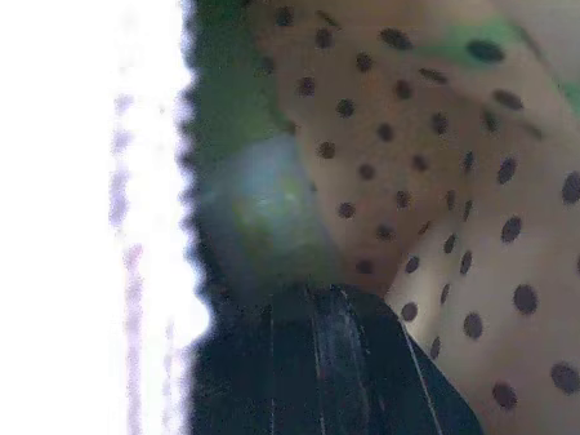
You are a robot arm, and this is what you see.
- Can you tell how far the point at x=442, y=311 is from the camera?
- ~9.0 centimetres
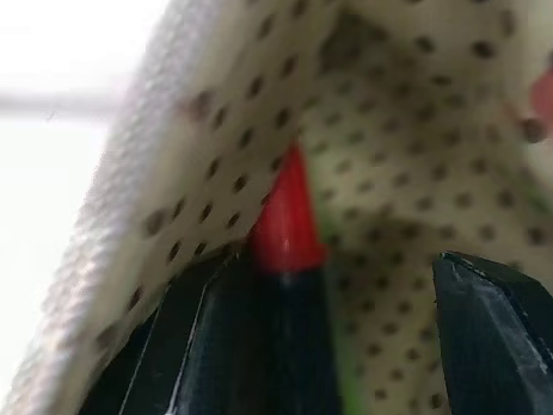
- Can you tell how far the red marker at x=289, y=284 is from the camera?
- ~10.5 centimetres
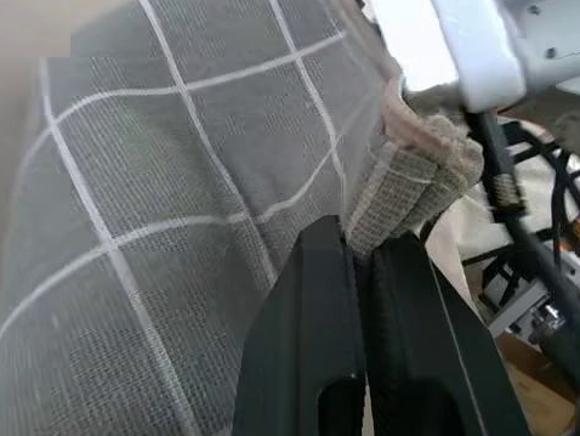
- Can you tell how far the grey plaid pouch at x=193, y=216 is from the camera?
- ~12.8 centimetres
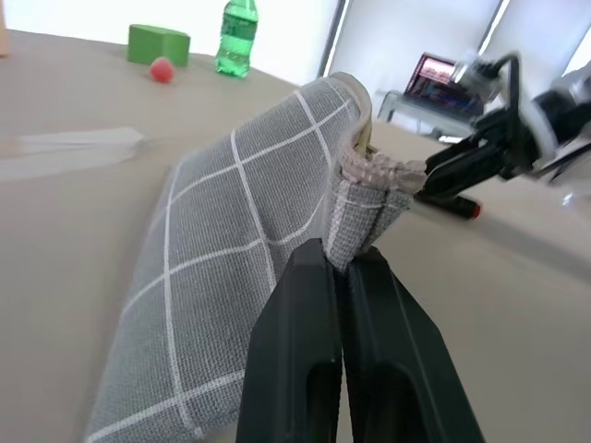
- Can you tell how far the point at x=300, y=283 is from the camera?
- ~6.9 centimetres
